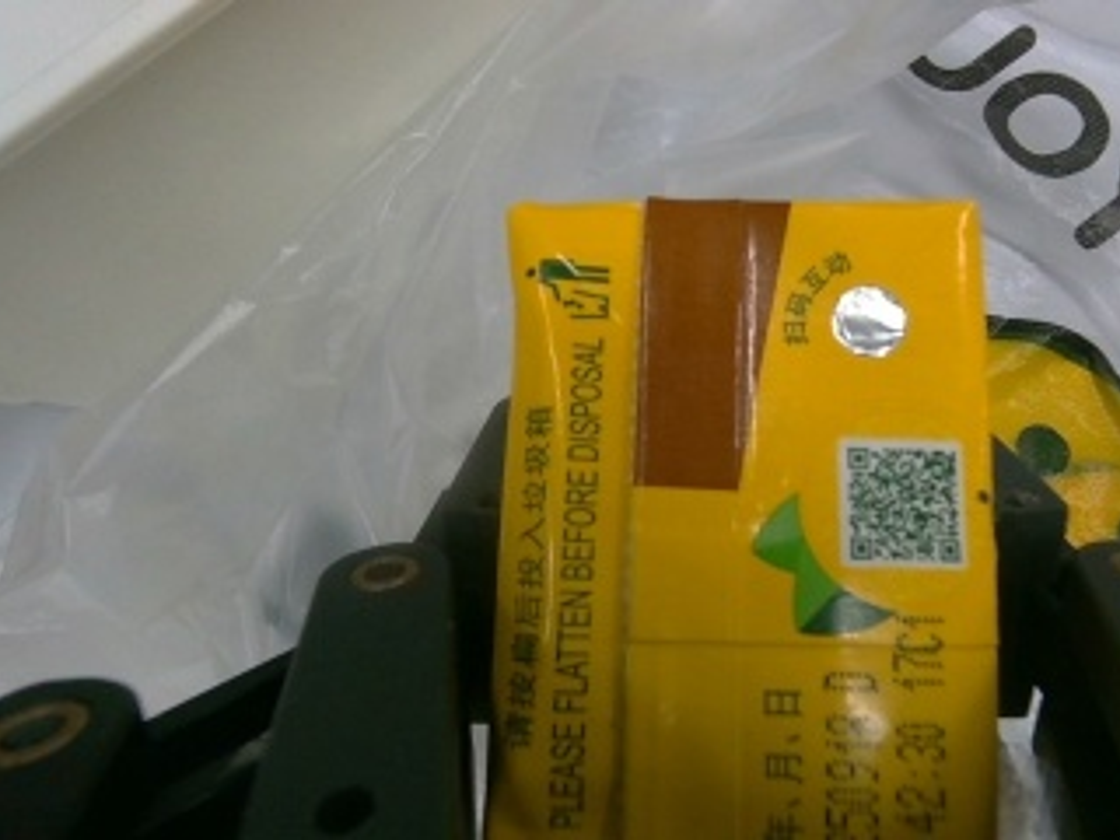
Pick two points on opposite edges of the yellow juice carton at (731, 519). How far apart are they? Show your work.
Physical size ≈ 4.6 cm
Edge pixels: (502, 519), (988, 519)
Size in pixels = 988 - 502 = 486 px
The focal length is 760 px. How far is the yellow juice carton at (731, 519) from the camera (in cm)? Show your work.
Depth = focal length × physical size / size in pixels = 760 × 4.6 / 486 = 7.2 cm
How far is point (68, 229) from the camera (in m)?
0.120
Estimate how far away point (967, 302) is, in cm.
7.5
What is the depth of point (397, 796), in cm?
4.9
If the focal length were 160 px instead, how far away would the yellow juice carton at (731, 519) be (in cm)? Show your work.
Depth = focal length × physical size / size in pixels = 160 × 4.6 / 486 = 1.5 cm
